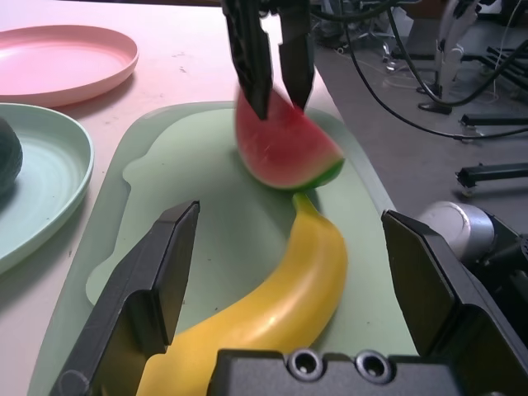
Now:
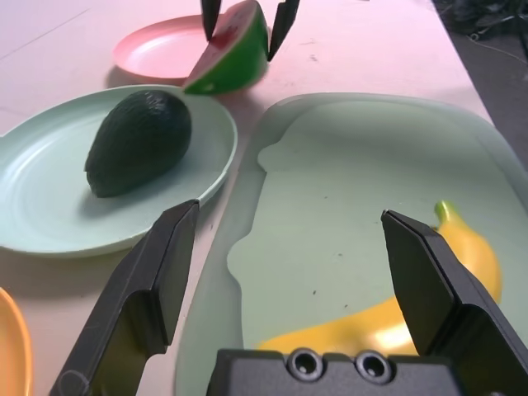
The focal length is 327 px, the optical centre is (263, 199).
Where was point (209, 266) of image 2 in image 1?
[65, 297]
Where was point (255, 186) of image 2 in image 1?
[119, 203]
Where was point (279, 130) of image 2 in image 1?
[146, 143]
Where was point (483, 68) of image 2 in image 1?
[352, 77]
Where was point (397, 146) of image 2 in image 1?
hidden
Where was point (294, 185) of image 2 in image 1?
[162, 197]
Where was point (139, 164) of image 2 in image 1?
out of view
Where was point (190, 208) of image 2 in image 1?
on the gripper
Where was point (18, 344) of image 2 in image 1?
out of view
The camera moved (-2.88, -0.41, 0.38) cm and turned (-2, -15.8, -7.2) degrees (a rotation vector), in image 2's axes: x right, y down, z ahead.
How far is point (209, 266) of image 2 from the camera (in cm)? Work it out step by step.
Match in image 1: (65, 297)
Lens distortion: small
Without the rotation = (65, 297) rotated by (2, 15.8, 7.2) degrees = (166, 257)
Shift in x = 166 - 209 = -43 px
Pixels from centre = 166 - 263 = -97 px
Depth = (focal length * move right - pixels from centre * move ahead) / shift = (327 * (-2.88) - (-97) * 0.38) / (-43) = (-941.76 - (-36.86)) / (-43) = -904.9 / (-43) = 21.0 cm
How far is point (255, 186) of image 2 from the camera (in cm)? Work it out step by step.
Match in image 1: (119, 203)
Lens distortion: small
Without the rotation = (119, 203) rotated by (2, 15.8, 7.2) degrees = (218, 180)
Shift in x = 218 - 255 = -37 px
Pixels from centre = 218 - 263 = -45 px
Depth = (focal length * move right - pixels from centre * move ahead) / shift = (327 * (-2.88) - (-45) * 0.38) / (-37) = (-941.76 - (-17.1)) / (-37) = -924.66 / (-37) = 25.0 cm
